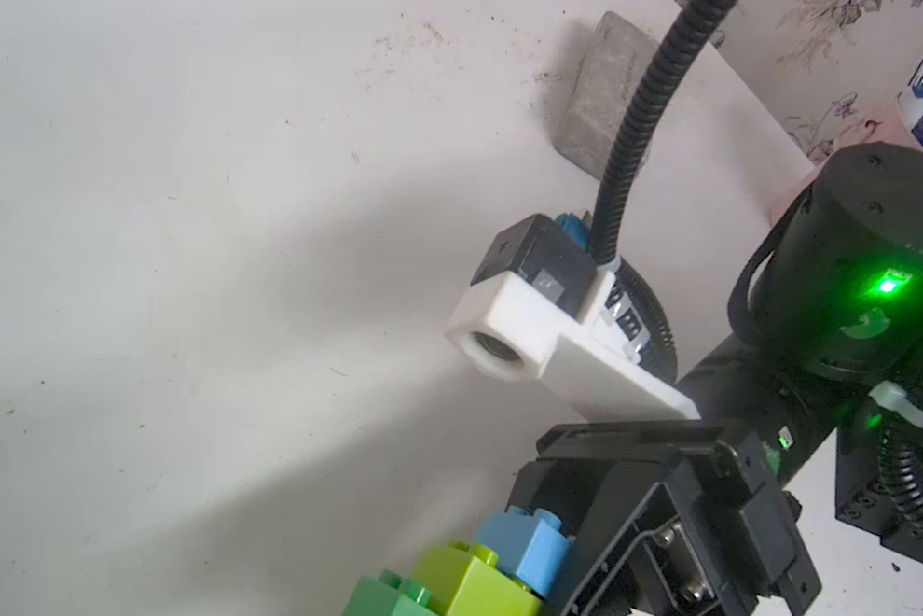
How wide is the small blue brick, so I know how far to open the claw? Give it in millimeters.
27
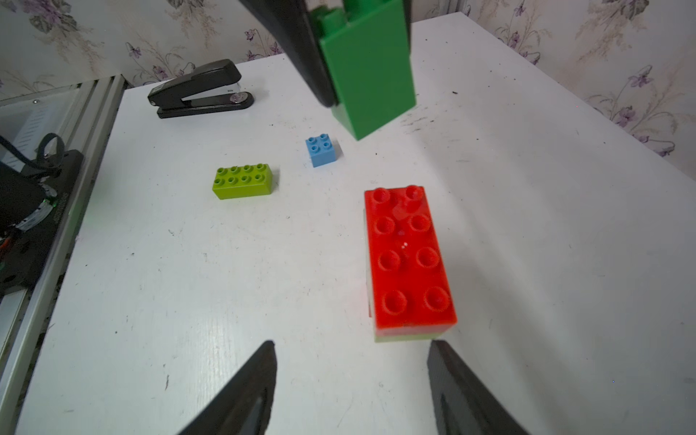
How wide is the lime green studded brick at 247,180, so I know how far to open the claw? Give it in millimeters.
36
